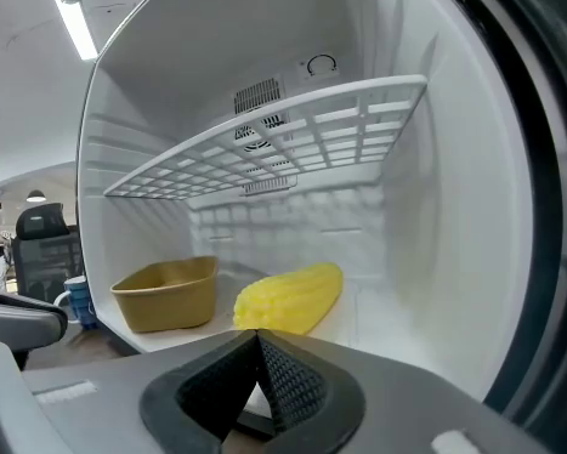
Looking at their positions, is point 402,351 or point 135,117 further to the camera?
point 135,117

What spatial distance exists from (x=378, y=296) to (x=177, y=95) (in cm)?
49.2

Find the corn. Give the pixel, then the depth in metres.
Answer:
(288,298), 0.126 metres

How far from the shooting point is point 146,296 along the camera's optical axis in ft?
0.436

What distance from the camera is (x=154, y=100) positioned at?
26.6 centimetres

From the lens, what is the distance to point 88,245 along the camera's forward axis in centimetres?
16.8

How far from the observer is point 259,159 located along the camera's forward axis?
0.187 m

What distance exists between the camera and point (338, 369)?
6.2cm

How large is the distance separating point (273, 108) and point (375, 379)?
5.62 inches

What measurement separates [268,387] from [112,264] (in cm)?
27.2

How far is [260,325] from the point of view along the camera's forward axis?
0.119 meters

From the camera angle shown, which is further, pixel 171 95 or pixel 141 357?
pixel 171 95

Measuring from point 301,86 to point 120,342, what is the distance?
0.442 meters

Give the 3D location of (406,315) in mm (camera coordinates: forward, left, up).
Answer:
(147, -116, -79)

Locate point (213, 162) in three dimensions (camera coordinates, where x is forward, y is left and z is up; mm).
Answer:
(173, 70, 67)

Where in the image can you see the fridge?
(440,227)

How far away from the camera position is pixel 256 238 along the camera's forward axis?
0.307 meters

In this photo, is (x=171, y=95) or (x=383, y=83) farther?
(x=171, y=95)

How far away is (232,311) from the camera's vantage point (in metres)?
0.191
